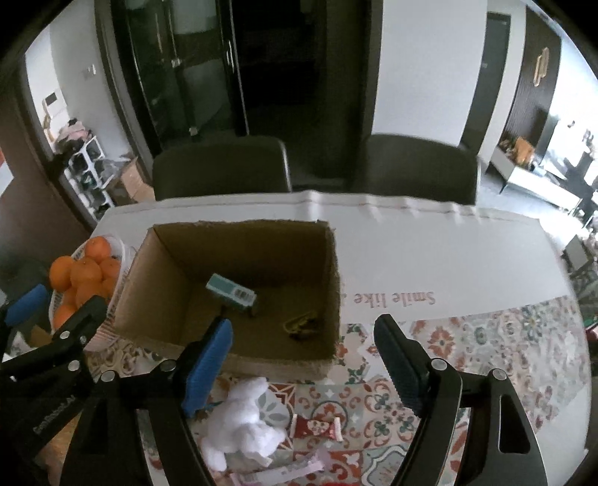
The cardboard box at (239, 269) has a depth from the camera of 32 cm.
Along the camera's viewing axis, the point at (342, 210) is 47 cm out.
Depth-wise, of the point at (132, 175) and the point at (232, 227), the nearer is the point at (232, 227).
The Euclidean distance from the point at (132, 175) to the cardboard box at (239, 269) measures 156 cm.
The point at (410, 428) lies at a distance from the point at (295, 108) of about 150 cm.
